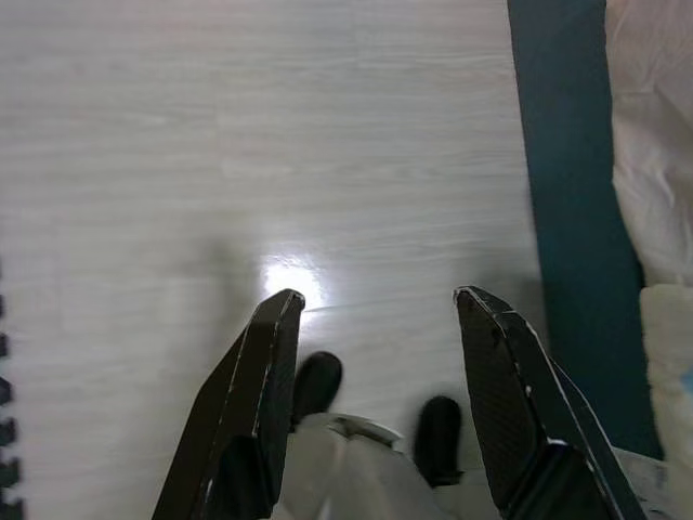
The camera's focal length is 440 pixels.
Q: Between the spot at (208, 166) and the spot at (532, 456), what's closest to the camera?
a: the spot at (532, 456)
b: the spot at (208, 166)
A: a
Q: What is the distance between the spot at (380, 167) and the spot at (240, 202), measured point to point?
a: 21.6cm
b: 12.2cm
A: a
Q: How far is the spot at (208, 166) away from the spot at (260, 166)?
a: 7.4cm
b: 3.7cm
A: a
